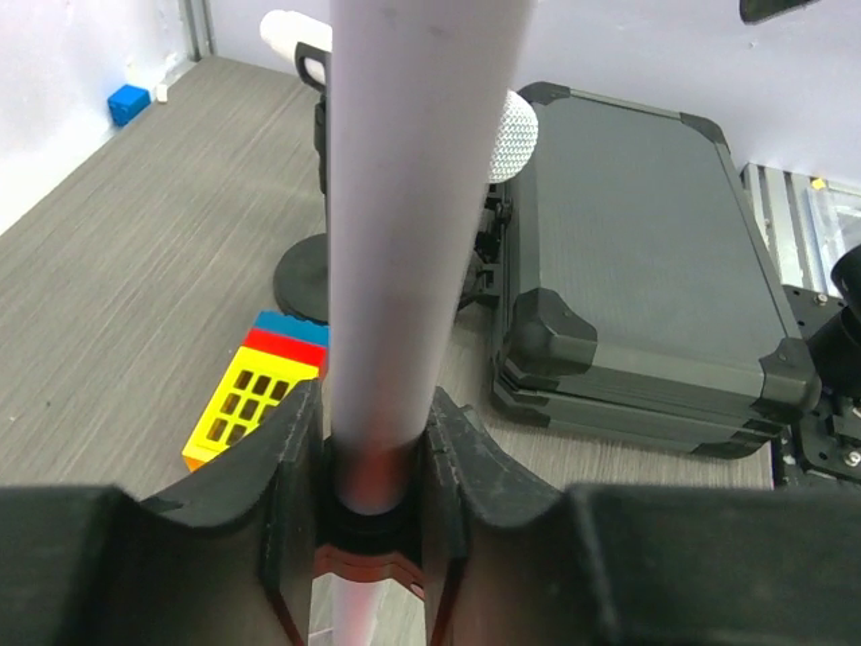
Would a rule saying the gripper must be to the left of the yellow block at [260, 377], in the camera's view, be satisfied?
no
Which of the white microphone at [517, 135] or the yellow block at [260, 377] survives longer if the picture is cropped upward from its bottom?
the white microphone
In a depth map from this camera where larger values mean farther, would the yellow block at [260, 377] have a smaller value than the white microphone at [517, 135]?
no
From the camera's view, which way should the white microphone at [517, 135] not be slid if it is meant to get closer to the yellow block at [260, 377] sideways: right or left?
right
